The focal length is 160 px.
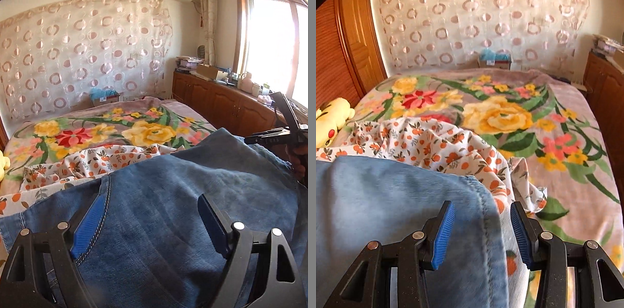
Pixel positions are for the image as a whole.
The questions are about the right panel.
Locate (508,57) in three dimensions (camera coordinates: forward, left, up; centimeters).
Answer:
(137.7, -36.1, 96.1)

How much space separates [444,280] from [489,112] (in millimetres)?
690

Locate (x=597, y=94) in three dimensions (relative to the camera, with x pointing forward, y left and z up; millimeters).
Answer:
(1067, -1140, 580)

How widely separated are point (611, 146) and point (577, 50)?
101.2 cm

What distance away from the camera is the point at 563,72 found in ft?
4.370

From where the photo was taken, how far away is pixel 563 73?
1.342 metres

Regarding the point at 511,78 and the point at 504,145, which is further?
the point at 511,78

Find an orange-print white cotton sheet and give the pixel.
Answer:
(432,142)

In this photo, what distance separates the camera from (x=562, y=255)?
0.055 m

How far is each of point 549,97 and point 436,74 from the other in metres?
0.784

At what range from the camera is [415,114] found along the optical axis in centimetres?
75.5

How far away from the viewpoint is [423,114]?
2.436 ft

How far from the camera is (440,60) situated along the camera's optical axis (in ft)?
5.346

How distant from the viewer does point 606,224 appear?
324mm

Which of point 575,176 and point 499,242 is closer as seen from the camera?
point 499,242

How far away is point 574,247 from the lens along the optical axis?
0.063 m

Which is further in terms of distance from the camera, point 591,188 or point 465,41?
point 465,41

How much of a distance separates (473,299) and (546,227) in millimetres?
366
